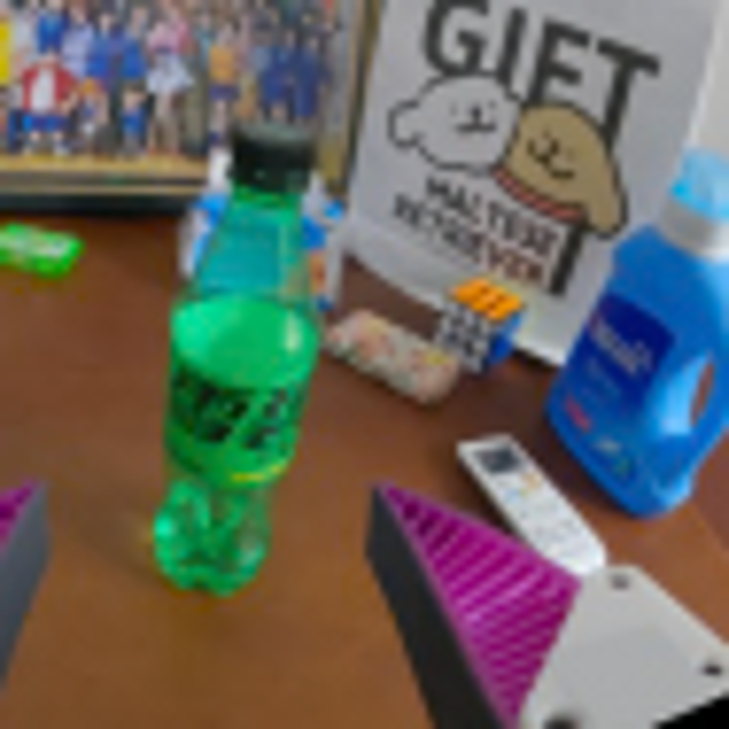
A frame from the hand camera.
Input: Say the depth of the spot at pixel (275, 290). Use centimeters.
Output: Roughly 25.7 cm from the viewpoint.
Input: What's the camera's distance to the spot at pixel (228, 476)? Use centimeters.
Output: That's 29.4 cm.
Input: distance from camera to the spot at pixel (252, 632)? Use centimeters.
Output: 34.0 cm, roughly.
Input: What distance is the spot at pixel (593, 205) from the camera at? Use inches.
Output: 21.0 in or so.
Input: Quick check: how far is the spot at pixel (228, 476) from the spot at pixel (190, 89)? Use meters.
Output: My estimate is 0.499 m.
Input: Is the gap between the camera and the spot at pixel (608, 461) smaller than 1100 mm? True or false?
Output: True
